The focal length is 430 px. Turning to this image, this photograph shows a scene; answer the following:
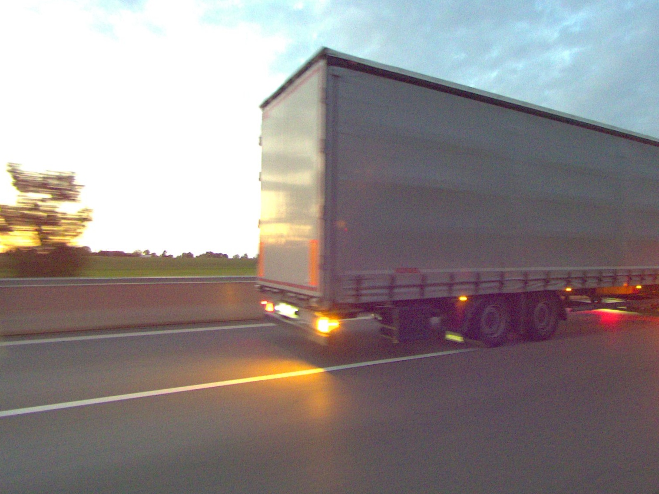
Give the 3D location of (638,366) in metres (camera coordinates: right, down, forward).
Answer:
(4.30, 1.60, 5.76)

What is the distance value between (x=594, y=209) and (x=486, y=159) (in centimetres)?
302

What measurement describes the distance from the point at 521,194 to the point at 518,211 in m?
0.27

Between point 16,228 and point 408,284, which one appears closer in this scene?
point 408,284

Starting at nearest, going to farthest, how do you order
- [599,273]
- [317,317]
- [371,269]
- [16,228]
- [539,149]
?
[317,317] < [371,269] < [539,149] < [599,273] < [16,228]

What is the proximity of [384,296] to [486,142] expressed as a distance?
300 centimetres

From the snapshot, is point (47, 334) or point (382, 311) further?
point (47, 334)

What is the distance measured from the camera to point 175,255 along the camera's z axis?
458 centimetres

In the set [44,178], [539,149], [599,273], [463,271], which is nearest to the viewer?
[463,271]

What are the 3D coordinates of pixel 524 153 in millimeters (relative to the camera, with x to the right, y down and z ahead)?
(3289, -1507, 7116)

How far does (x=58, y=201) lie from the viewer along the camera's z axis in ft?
92.2

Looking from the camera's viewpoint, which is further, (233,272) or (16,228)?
(16,228)

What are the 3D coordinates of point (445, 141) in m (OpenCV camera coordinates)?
(1.72, -1.50, 6.28)

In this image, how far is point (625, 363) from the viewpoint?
5950mm

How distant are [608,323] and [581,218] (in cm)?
316

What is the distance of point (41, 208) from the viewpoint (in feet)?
85.4

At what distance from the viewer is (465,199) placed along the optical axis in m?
6.51

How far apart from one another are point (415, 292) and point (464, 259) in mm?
1103

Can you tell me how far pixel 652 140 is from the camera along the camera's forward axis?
913 centimetres

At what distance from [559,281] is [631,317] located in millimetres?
4461

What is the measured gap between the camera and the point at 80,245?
1114 inches

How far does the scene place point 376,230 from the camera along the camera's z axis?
5730 mm

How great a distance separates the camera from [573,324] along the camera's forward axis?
30.3 feet
